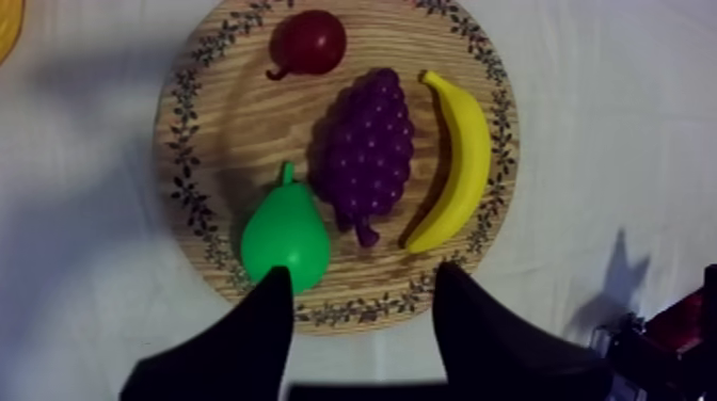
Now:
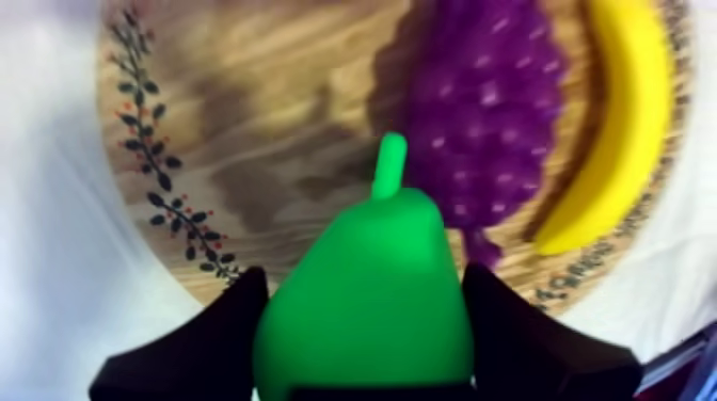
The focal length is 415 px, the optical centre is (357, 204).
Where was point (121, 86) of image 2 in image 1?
[176, 111]
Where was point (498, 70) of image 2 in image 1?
[376, 128]
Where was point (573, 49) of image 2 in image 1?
[428, 127]
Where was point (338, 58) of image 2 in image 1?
[295, 120]
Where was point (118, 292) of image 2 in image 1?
[129, 249]
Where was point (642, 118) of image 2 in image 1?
[471, 165]
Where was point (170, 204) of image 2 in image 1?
[186, 186]
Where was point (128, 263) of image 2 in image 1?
[143, 228]
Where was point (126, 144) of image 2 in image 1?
[169, 144]
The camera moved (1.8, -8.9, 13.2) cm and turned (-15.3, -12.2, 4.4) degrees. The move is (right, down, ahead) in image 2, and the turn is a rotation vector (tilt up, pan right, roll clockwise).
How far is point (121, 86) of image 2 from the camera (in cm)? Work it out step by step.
In image 1: (176, 111)
Lens distortion: too large to triangulate
Depth ≈ 15.2 cm
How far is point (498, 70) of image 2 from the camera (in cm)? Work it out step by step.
In image 1: (376, 128)
Lens distortion: too large to triangulate
Depth ≈ 13.9 cm
